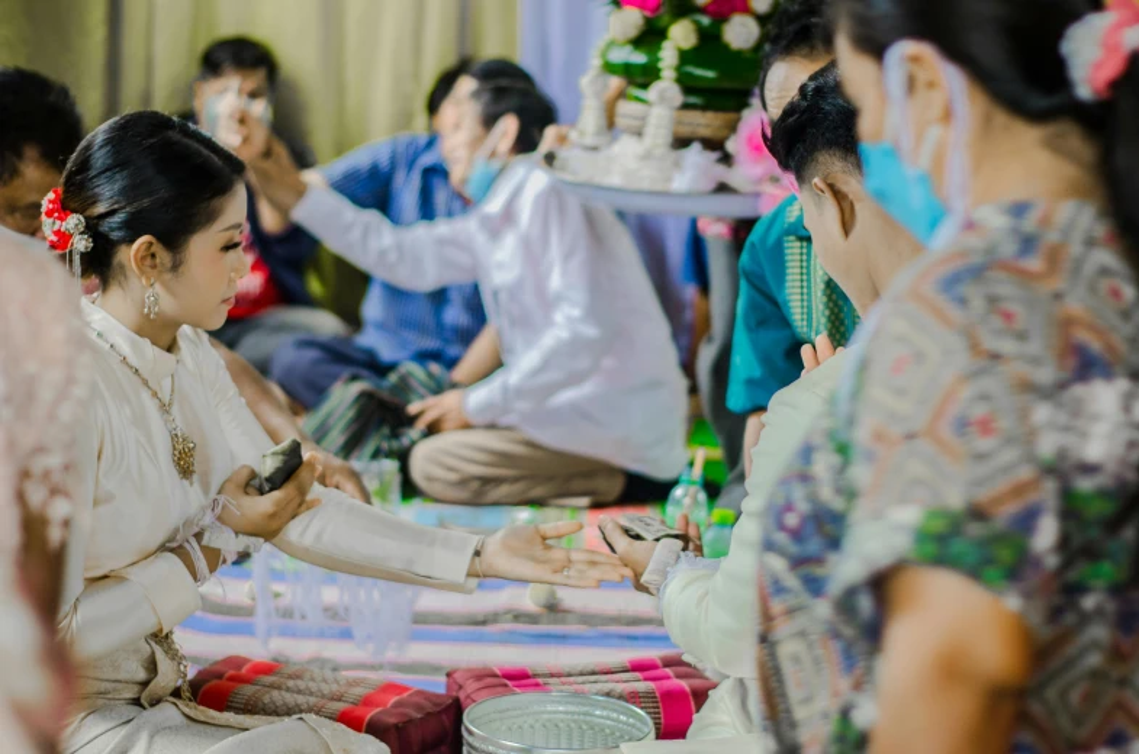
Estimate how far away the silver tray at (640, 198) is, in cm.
371.8
